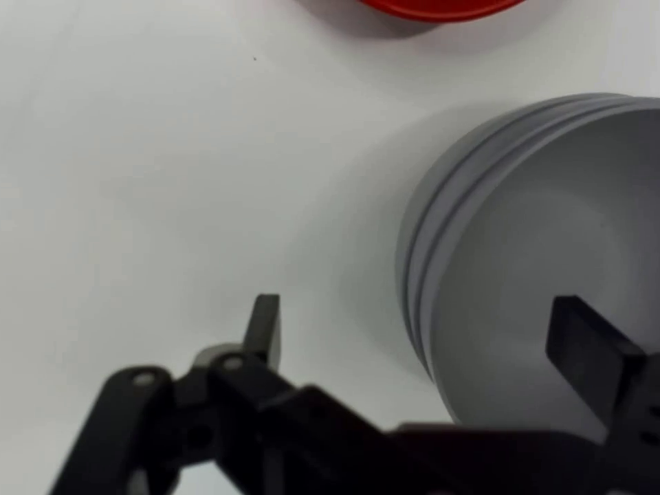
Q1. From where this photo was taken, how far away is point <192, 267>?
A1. Roughly 29.6 cm.

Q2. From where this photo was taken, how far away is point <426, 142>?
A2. Roughly 28.8 cm.

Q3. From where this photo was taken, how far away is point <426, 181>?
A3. Roughly 26.5 cm.

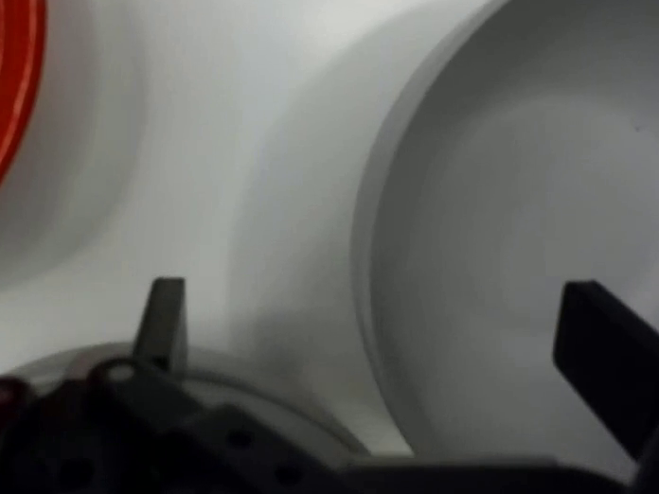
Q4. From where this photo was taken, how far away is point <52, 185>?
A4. Roughly 21.6 cm.

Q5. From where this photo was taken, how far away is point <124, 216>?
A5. Roughly 22.3 cm.

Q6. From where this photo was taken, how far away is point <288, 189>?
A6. Roughly 23.2 cm.

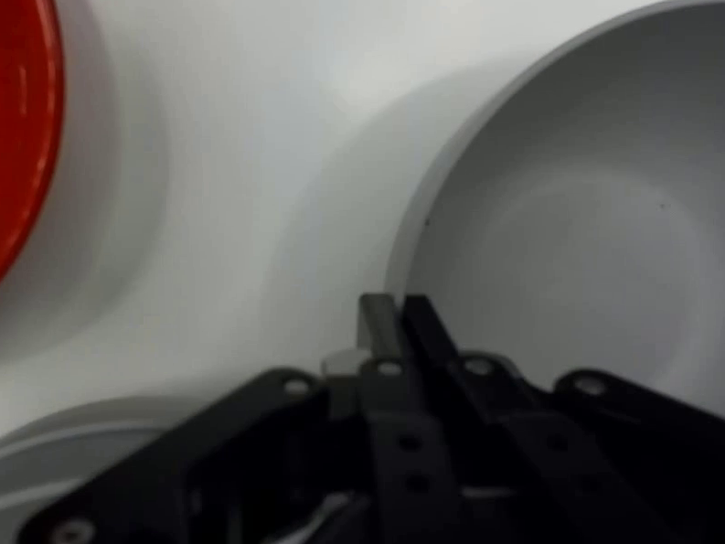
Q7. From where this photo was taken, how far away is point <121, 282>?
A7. Roughly 21.6 cm.

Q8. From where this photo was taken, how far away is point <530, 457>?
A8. Roughly 9.9 cm.

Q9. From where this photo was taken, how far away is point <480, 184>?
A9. Roughly 22.3 cm.

